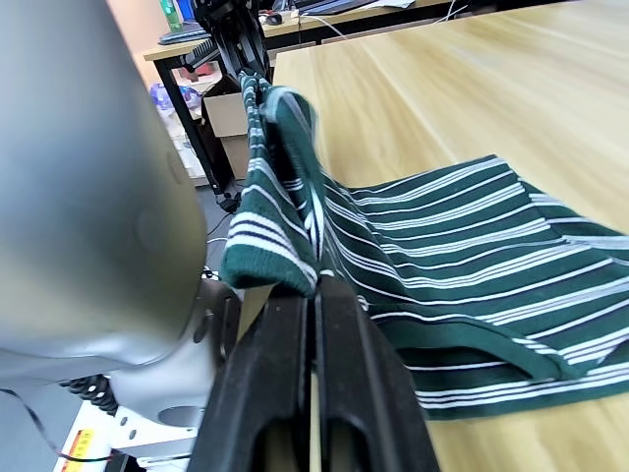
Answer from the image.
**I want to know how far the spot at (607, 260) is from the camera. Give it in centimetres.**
Maybe 19.1 cm.

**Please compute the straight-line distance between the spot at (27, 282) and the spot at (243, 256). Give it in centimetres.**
8.9 cm

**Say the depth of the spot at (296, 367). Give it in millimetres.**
Somewhere near 64 mm.

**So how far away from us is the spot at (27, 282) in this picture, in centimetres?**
10.5 cm.

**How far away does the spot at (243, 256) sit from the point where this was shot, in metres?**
Its depth is about 0.076 m.

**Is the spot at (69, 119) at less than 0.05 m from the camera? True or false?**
False

